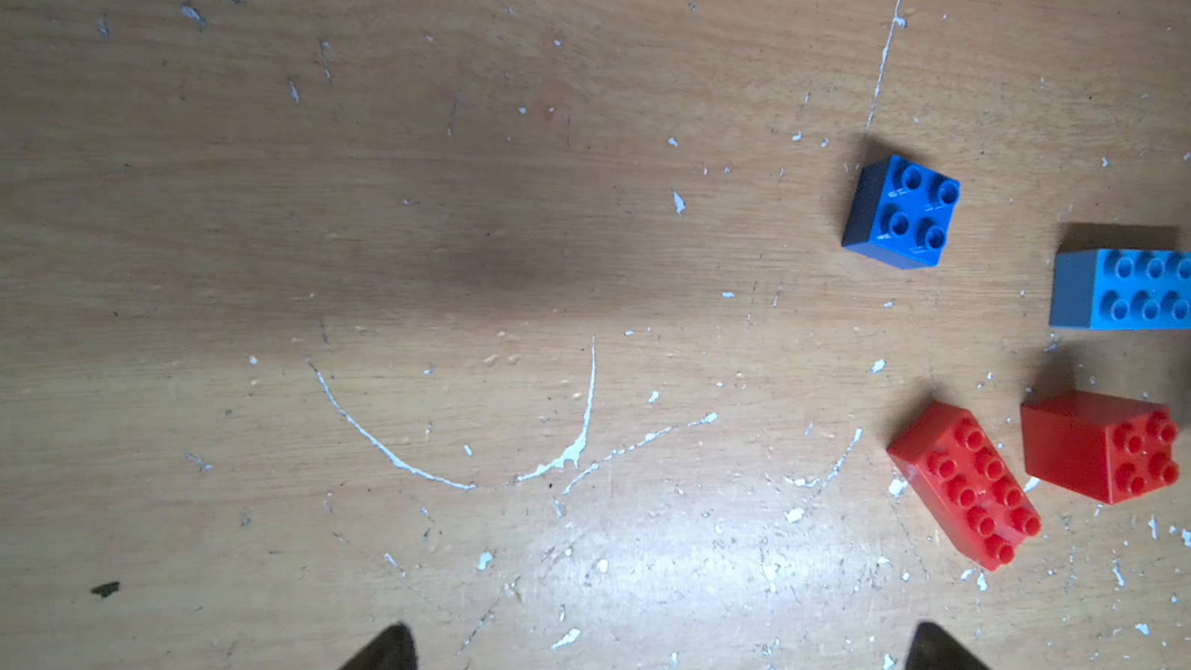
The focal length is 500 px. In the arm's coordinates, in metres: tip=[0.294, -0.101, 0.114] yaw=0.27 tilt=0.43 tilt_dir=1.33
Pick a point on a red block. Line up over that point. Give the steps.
Red block: pixel (949, 462)
Spot straight below the gripper: (582, 468)
Offset right in the picture: about 0.151 m
Offset up in the picture: about -0.001 m
Picture right, in the arm's axes = (cos(yaw), sin(yaw)) = (cos(0.27), sin(0.27)) = (0.964, 0.267)
Picture up, in the arm's axes = (-sin(yaw), cos(yaw)) = (-0.267, 0.964)
Move = offset right * picture right + offset up * picture up = 0.151 * (0.964, 0.267) + (-0.001) * (-0.267, 0.964) = (0.146, 0.039) m
Goal = tip + move = (0.294, -0.101) + (0.146, 0.039) = (0.440, -0.062) m
Length of the move = sqrt(0.146^2 + 0.039^2) = 0.151 m
Lined up already (within 0.02 m)? 0.151 >= 0.02, so no
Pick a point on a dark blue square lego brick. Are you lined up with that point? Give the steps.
Dark blue square lego brick: pixel (904, 201)
Spot straight below the gripper: (582, 468)
Offset right in the picture: about 0.123 m
Offset up in the picture: about 0.097 m
Picture right, in the arm's axes = (cos(yaw), sin(yaw)) = (cos(0.27), sin(0.27)) = (0.964, 0.267)
Picture up, in the arm's axes = (-sin(yaw), cos(yaw)) = (-0.267, 0.964)
Move = offset right * picture right + offset up * picture up = 0.123 * (0.964, 0.267) + 0.097 * (-0.267, 0.964) = (0.093, 0.126) m
Goal = tip + move = (0.294, -0.101) + (0.093, 0.126) = (0.387, 0.025) m
Length of the move = sqrt(0.093^2 + 0.126^2) = 0.157 m
Lined up (within 0.02 m)? 0.157 >= 0.02, so no
